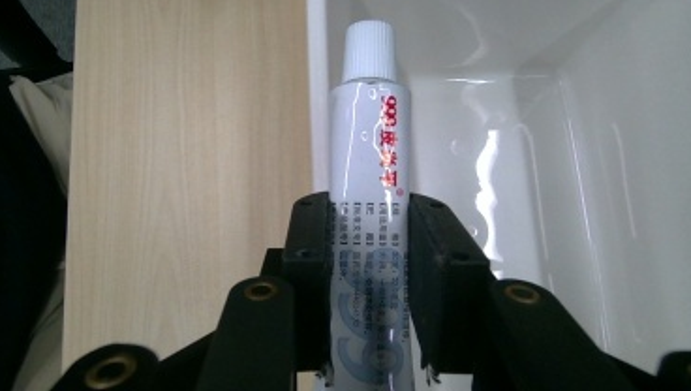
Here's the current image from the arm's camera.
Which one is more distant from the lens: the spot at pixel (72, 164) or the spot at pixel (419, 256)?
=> The spot at pixel (72, 164).
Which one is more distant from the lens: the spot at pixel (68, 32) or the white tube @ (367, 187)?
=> The spot at pixel (68, 32).
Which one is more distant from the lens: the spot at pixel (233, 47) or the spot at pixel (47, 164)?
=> The spot at pixel (47, 164).
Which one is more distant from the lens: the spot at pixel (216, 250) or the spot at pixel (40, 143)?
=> The spot at pixel (40, 143).
